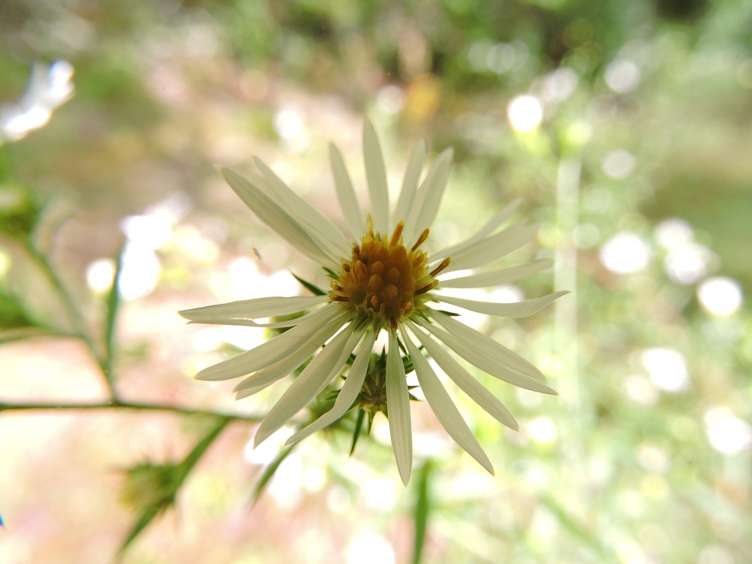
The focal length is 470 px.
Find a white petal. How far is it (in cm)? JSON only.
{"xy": [399, 409], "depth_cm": 2.2}
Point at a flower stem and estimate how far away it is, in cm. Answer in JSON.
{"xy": [72, 314], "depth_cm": 3.0}
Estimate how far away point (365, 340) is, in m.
0.024
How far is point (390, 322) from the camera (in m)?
0.025
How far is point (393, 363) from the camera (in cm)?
2.3
